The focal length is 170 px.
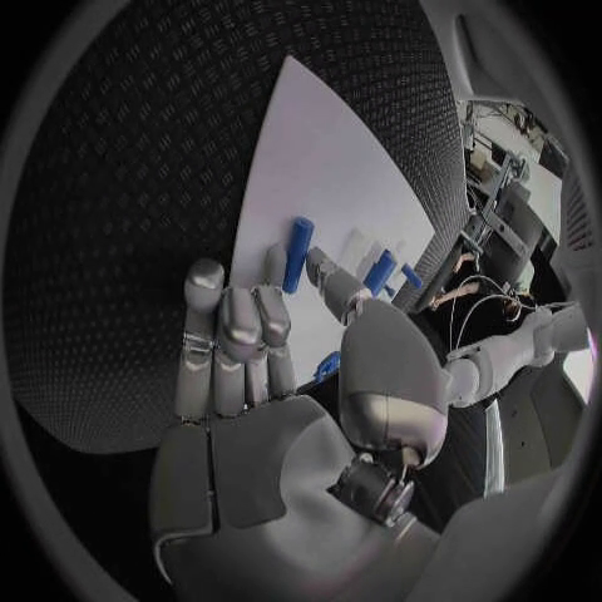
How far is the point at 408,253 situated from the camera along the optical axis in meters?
0.255

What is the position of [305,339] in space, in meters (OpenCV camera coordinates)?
(0.013, 0.045, 0.239)

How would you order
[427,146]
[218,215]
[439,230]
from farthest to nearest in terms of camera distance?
[439,230], [427,146], [218,215]

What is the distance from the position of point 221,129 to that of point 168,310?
10.7 centimetres

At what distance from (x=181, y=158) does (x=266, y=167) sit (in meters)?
0.047

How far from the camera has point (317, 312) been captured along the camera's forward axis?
0.693 ft

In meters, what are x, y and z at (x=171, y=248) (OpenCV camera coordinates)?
(-0.078, -0.026, 0.086)

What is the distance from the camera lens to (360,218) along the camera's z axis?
14.7cm

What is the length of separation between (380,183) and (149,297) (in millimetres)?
206

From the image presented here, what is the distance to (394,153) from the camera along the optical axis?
0.120 metres

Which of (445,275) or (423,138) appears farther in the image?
(445,275)

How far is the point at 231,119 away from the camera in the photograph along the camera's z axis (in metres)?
0.064

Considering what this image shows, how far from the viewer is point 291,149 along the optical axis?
0.084 metres

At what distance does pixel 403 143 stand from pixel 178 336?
0.836 ft

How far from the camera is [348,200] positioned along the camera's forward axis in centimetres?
12.6

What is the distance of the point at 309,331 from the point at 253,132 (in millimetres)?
197

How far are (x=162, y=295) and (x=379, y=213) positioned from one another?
20.4 cm

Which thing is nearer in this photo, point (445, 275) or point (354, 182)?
point (354, 182)

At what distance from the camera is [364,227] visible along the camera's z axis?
15.6cm

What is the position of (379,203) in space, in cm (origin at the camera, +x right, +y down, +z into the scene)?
(8.3, -7.7, 14.6)

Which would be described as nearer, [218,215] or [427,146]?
[218,215]

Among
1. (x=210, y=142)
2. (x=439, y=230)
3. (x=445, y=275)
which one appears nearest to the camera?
(x=210, y=142)

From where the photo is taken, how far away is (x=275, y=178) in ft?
0.299
